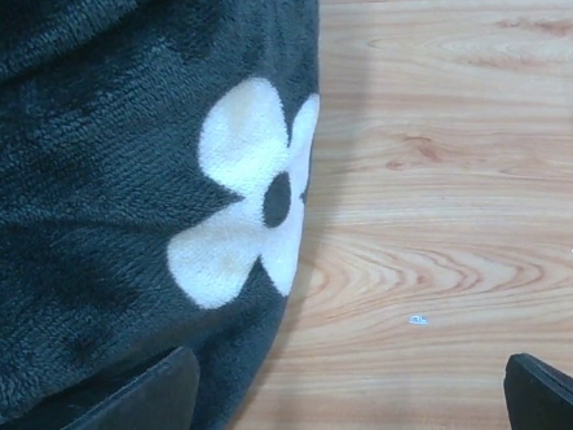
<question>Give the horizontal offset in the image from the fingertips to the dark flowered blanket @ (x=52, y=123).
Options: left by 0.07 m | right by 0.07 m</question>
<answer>left by 0.07 m</answer>
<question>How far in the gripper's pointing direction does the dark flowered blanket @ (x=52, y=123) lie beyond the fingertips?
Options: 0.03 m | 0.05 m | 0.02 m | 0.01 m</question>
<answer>0.03 m</answer>
